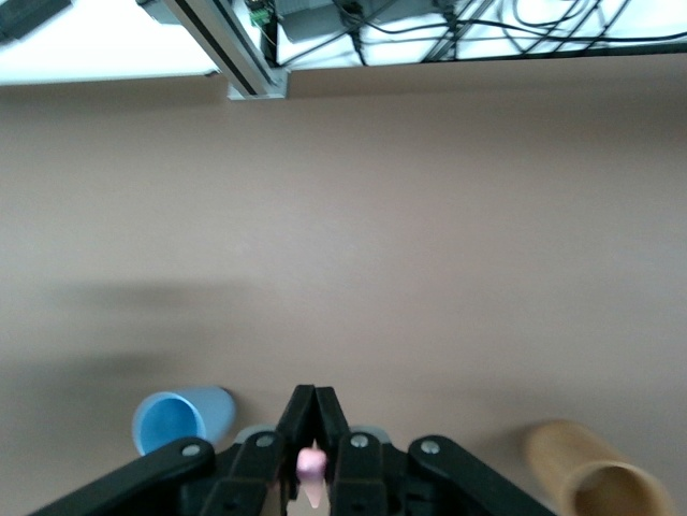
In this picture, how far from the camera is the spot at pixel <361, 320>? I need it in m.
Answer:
0.517 m.
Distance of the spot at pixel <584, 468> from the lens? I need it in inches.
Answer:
13.7 in.
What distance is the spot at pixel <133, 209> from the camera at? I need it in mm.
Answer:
584 mm.
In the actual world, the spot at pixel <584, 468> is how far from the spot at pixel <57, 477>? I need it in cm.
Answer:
65.0 cm.
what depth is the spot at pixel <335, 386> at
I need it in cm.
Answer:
51.6 cm.
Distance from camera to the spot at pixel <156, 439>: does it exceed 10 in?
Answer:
Yes.
